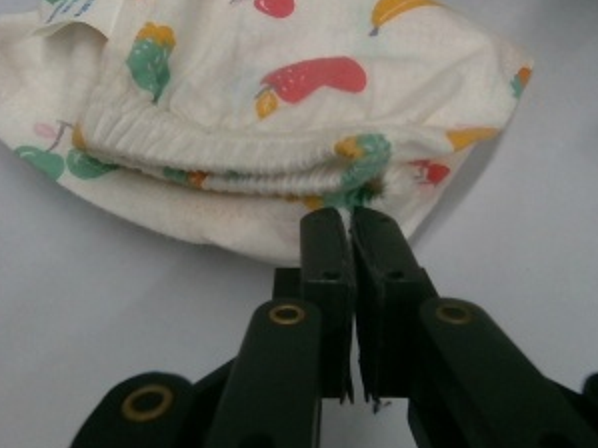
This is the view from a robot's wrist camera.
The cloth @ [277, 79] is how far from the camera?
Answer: 13.5 centimeters
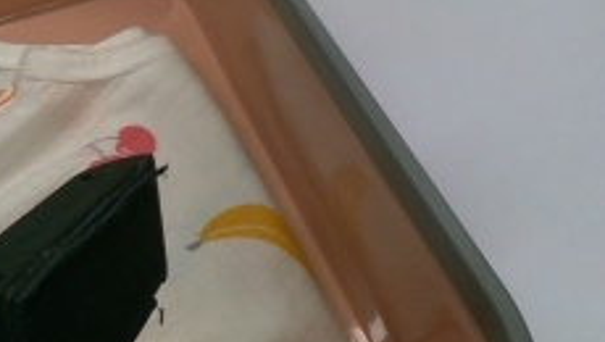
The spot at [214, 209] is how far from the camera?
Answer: 19.9 centimeters
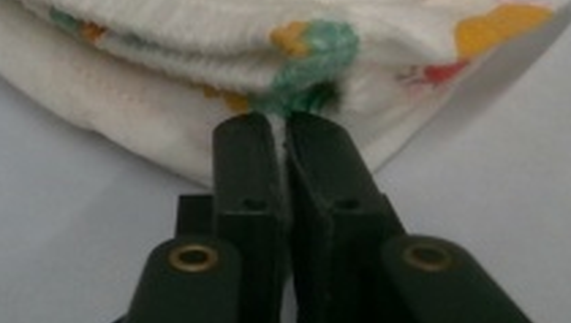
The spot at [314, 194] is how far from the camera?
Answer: 7.7 centimeters
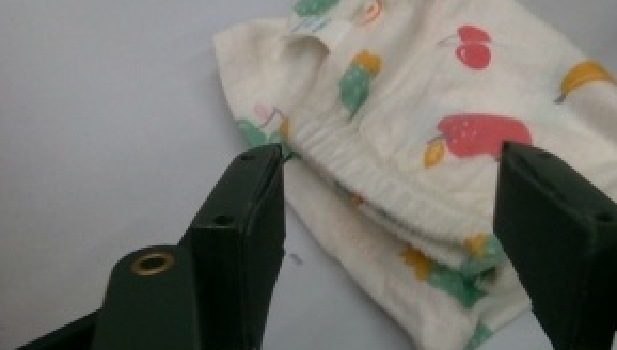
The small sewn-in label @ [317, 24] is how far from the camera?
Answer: 20.1 centimeters
